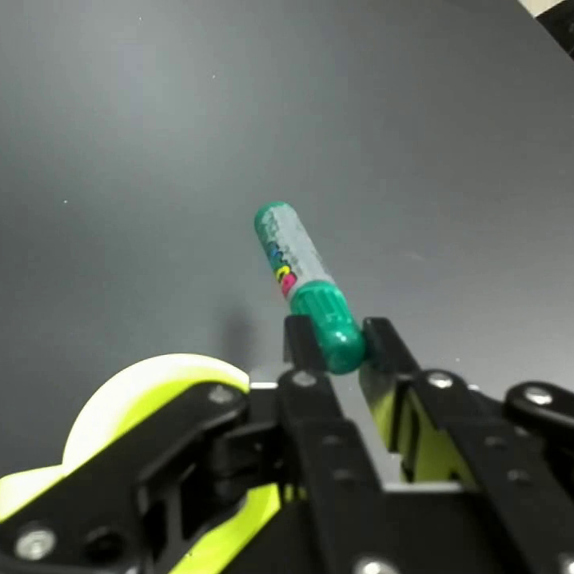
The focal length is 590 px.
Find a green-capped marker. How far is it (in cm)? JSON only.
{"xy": [316, 298], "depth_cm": 18.1}
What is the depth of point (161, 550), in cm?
9.9
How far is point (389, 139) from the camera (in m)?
0.38
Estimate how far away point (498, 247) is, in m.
0.36
